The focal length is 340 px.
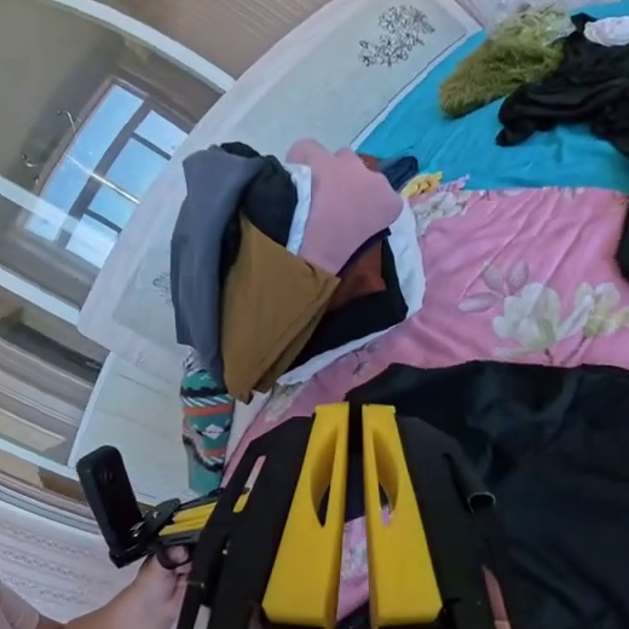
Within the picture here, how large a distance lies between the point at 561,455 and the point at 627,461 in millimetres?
58

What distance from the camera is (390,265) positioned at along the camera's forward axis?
48.3 centimetres

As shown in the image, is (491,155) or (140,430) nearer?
(491,155)

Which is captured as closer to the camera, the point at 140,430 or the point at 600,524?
the point at 600,524

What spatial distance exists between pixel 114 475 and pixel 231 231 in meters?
0.29

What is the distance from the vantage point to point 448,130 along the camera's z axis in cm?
77.1

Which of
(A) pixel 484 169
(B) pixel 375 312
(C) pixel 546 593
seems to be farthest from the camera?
(A) pixel 484 169

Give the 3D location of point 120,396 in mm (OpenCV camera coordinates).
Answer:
(-817, 293, 1274)

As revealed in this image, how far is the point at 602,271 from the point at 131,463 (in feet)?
5.56

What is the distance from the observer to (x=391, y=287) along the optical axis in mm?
470

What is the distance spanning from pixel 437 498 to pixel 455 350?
0.34 m

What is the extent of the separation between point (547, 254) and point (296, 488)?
0.41 metres

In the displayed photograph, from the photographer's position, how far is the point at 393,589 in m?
0.05

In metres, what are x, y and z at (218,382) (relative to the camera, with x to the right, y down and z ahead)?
(-0.150, 0.100, 0.509)

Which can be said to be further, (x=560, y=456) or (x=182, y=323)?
(x=182, y=323)

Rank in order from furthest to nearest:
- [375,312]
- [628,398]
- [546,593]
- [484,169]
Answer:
1. [484,169]
2. [375,312]
3. [628,398]
4. [546,593]

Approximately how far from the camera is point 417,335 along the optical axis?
45.0 cm

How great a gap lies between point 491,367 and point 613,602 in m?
0.25

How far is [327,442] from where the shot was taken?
95 mm

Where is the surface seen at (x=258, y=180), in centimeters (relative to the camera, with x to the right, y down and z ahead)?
(-6.6, -15.7, 39.0)

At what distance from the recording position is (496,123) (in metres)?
0.62

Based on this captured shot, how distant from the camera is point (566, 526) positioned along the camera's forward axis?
0.608ft

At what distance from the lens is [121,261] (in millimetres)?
1062
